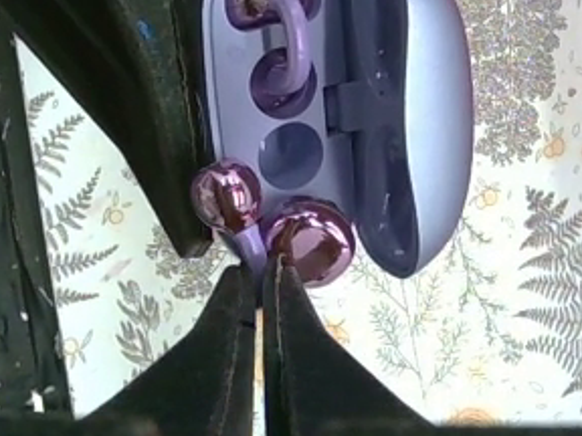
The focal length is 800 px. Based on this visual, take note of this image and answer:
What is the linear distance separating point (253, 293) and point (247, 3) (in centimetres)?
5.2

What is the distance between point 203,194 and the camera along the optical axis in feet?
0.48

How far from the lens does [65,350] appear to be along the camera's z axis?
42.3 centimetres

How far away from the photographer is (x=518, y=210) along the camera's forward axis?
0.51m

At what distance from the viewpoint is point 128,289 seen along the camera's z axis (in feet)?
1.42

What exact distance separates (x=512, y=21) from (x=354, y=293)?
0.20 m

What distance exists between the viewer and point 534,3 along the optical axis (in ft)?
1.66

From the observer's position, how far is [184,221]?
0.527ft

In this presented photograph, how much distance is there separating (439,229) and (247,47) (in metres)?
0.05

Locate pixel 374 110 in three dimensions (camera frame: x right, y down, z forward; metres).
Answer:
(0.015, -0.020, 0.143)

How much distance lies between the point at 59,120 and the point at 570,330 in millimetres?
350

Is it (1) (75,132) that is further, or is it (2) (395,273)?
(1) (75,132)

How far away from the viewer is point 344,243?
0.15 metres

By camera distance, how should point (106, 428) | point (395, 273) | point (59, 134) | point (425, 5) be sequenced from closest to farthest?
point (106, 428) → point (425, 5) → point (395, 273) → point (59, 134)

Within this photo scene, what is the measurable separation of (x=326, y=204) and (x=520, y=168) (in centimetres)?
38.6

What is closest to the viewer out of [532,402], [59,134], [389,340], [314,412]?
[314,412]

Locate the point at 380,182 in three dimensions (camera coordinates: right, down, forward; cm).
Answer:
(1.6, -0.7, 14.6)

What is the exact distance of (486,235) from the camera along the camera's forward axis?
50.4 centimetres

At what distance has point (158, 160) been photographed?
0.511ft

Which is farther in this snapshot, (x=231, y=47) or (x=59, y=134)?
(x=59, y=134)

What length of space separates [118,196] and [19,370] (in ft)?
0.35

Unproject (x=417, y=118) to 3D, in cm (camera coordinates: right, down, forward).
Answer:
(2.1, -1.7, 13.5)

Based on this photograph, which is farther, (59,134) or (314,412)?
(59,134)
